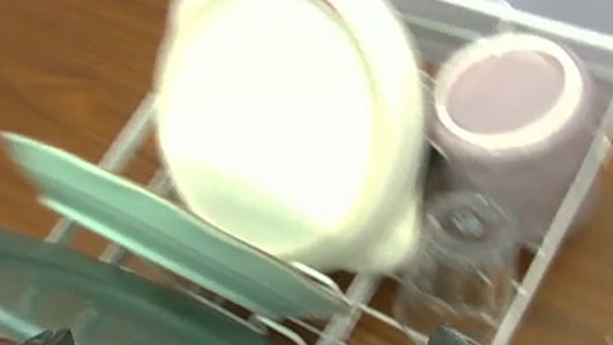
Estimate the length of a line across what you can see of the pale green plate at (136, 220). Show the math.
Actual size ≈ 16.6 cm
Edge pixels: (11, 156), (330, 316)
Size in pixels = √((330 − 11)² + (316 − 156)²) = 357 px
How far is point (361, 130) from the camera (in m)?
0.360
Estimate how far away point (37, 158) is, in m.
0.292
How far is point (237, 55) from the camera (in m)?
0.398
